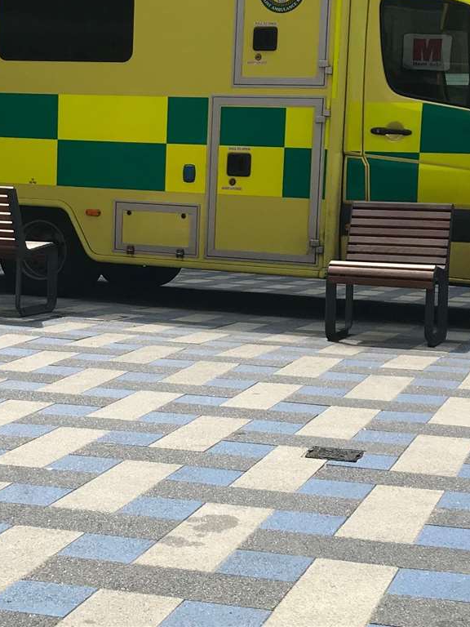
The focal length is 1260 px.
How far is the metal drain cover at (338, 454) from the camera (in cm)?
494.5
